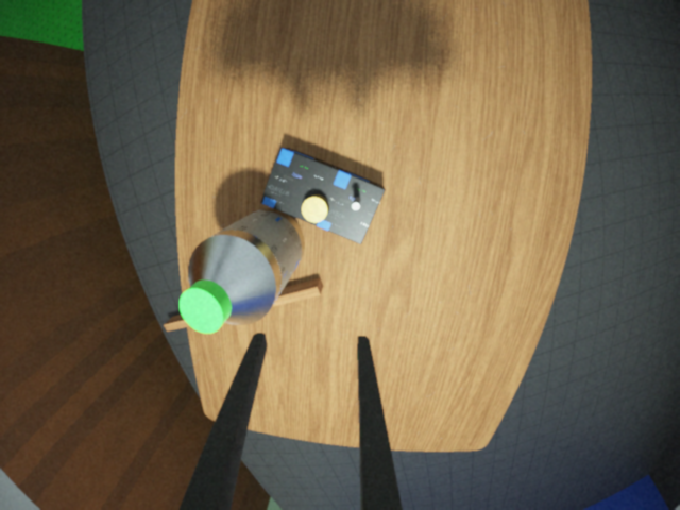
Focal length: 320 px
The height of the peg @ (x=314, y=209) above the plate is 0.013 m.
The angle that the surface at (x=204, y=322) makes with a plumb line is 90 degrees.
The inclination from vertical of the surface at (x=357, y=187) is 90 degrees.
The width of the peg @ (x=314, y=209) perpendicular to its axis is 0.020 m.
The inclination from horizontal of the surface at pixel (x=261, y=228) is 90 degrees.
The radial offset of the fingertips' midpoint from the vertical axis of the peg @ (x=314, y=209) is 0.029 m.
